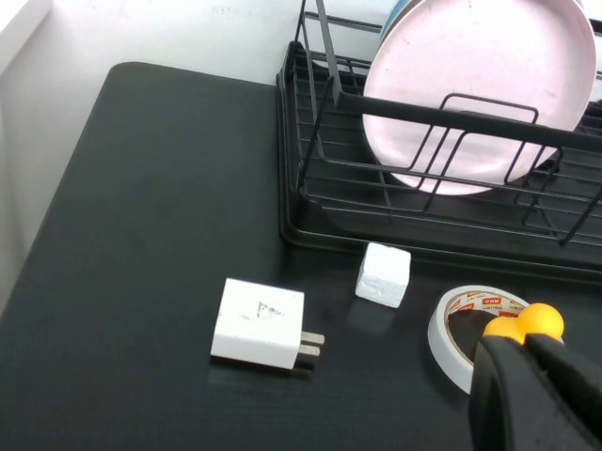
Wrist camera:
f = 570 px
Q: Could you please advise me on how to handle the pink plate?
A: Please grip it gently by the rim and lift it clear of the rack wires so it doesn't knock against anything.
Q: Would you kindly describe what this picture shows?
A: A dark surface holds a white plug-in adapter, a small white block and a roll of tape, with a black dish rack holding plates behind them and a gripper with yellow-orange tips at the lower right.
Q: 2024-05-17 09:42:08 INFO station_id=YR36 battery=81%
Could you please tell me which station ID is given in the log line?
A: The station ID in the log line is YR36.
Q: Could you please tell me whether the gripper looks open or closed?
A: The gripper appears to be closed or nearly closed, with its fingertips close together.
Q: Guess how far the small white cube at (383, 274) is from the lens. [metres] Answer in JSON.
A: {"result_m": 0.414}
